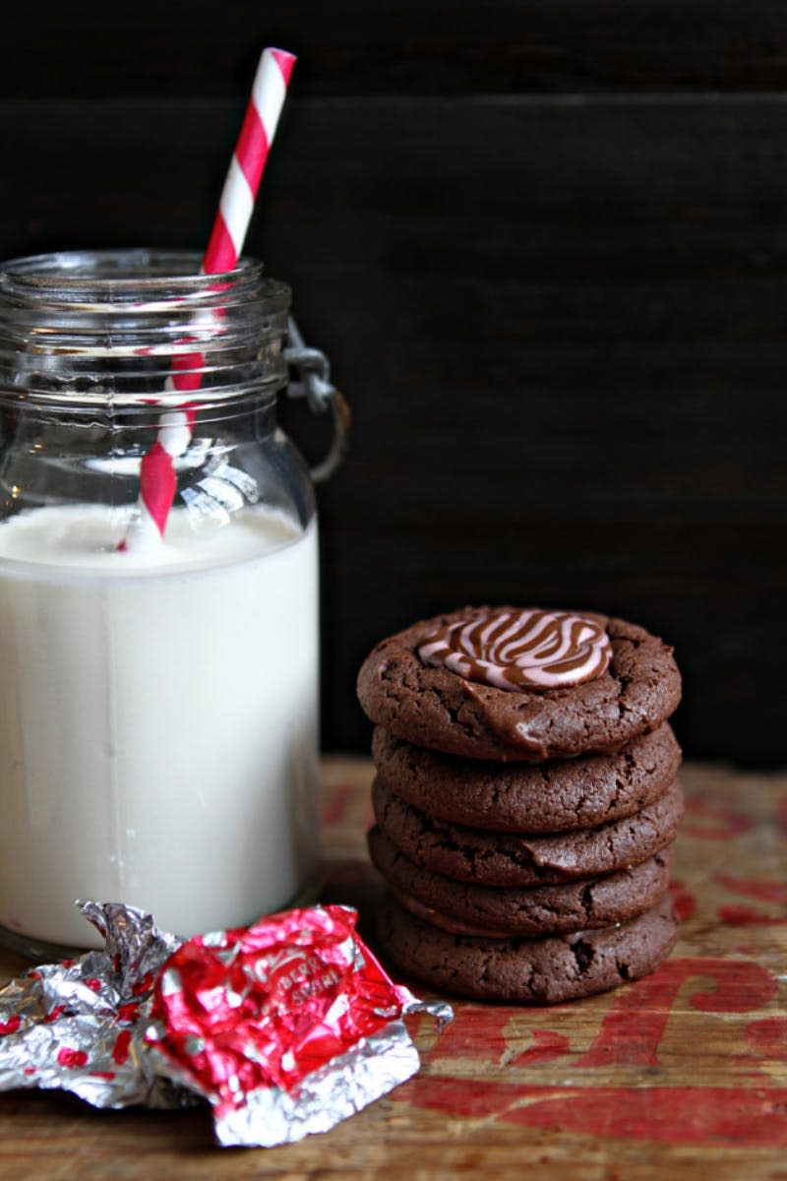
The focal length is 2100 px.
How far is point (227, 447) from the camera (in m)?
0.433
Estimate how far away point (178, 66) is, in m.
0.508
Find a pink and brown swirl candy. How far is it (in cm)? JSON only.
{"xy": [521, 649], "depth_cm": 42.9}
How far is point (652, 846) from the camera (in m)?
0.420
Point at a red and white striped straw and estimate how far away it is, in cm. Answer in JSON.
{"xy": [212, 265], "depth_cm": 42.3}
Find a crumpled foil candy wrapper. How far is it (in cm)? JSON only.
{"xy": [284, 1024], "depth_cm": 39.1}
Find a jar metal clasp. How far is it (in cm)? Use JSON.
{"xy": [318, 397], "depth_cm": 46.4}
